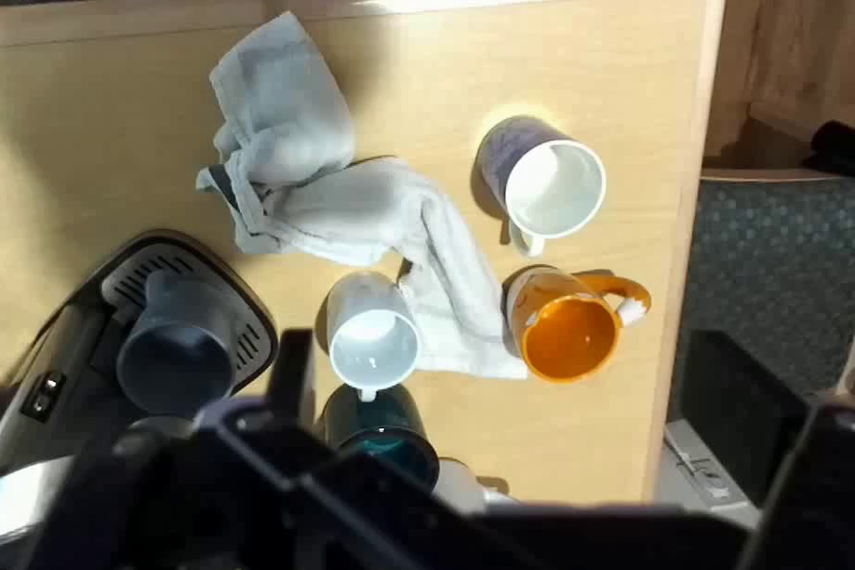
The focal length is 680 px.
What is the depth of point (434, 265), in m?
0.60
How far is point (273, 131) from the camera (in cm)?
52.0
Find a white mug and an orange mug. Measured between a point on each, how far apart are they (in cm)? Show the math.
White mug: at (374, 340), depth ~ 59.8 cm
Orange mug: at (567, 332), depth ~ 62.4 cm
Difference in the image plane ~ 17.7 cm
Depth difference = 62.4 - 59.8 = 2.6 cm
Distance = sqrt(difference in the image plane**2 + depth difference**2) = sqrt(17.7**2 + 2.6**2) = 17.9 cm
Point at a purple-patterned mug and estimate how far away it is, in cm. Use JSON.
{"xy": [545, 177], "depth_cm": 57.5}
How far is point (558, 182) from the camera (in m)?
0.57
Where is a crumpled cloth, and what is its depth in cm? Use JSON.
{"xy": [344, 210], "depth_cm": 54.6}
